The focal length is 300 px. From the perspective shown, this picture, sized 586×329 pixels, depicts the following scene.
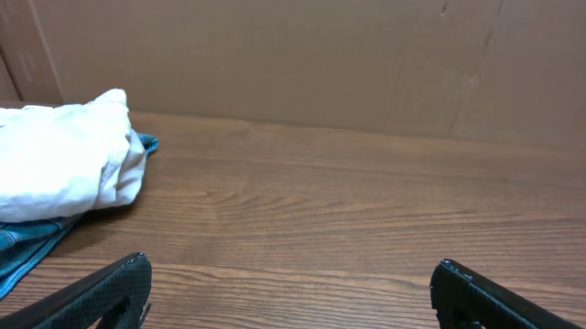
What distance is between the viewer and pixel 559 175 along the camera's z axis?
0.542 meters

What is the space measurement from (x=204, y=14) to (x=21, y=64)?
37.1 cm

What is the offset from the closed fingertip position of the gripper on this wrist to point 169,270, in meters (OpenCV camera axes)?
(-0.118, 0.067, 0.188)

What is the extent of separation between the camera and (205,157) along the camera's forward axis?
47.0 cm

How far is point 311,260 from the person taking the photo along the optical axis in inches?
12.27

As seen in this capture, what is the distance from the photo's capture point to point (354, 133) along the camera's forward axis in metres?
0.608

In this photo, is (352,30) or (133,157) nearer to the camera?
(133,157)

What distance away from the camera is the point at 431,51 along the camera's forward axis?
1.793ft

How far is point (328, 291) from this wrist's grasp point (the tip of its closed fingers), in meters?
0.209

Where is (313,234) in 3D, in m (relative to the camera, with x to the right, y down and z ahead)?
(0.023, 0.081, 0.347)

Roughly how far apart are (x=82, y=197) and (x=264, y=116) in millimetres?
394

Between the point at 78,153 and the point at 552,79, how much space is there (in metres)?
0.789

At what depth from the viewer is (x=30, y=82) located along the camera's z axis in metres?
0.576

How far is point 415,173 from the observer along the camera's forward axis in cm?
49.4

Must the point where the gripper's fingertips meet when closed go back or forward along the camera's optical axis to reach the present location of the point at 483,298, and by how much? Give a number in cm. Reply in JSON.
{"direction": "back", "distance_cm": 2.4}

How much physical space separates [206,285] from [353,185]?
0.837ft

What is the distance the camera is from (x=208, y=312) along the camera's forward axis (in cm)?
25.2

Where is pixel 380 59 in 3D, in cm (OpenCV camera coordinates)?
(16.1, -19.8, 55.3)

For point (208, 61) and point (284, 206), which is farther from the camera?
point (208, 61)

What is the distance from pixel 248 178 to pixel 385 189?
0.203m

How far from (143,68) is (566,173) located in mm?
820

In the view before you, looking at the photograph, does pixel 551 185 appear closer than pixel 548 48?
Yes

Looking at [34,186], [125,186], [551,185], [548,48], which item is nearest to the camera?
[34,186]

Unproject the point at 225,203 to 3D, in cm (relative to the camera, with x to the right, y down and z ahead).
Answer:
(-8.7, 4.8, 37.9)

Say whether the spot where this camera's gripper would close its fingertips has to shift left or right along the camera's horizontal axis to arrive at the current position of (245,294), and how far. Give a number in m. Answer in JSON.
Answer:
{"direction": "left", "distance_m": 0.043}

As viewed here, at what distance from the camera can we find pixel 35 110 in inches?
12.58

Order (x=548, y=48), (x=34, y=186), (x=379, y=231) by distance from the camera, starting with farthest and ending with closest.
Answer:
(x=548, y=48) → (x=379, y=231) → (x=34, y=186)
